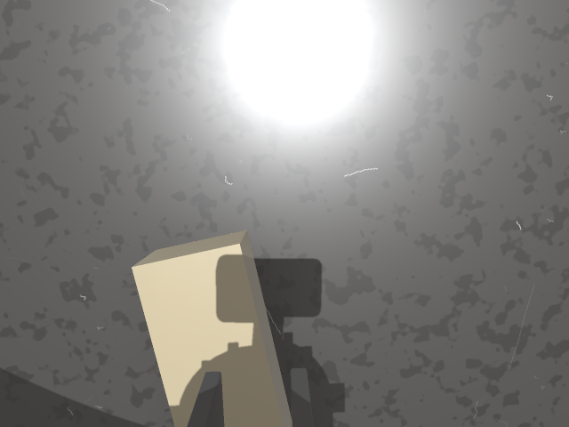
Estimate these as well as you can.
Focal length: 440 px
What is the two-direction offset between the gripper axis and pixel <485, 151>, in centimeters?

Right by 12.0 cm, up by 8.0 cm.

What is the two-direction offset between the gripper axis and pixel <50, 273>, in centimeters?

Left by 12.4 cm, up by 1.1 cm.

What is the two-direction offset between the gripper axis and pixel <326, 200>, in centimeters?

Right by 3.3 cm, up by 5.3 cm.

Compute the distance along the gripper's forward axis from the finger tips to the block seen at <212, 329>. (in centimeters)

7.3 cm.

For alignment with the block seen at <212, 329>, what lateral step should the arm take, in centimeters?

Left by 2.5 cm.

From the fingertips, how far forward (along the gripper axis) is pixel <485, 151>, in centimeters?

11.0 cm.

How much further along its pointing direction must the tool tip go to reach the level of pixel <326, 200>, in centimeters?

11.2 cm.

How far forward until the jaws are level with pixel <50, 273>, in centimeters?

11.4 cm.

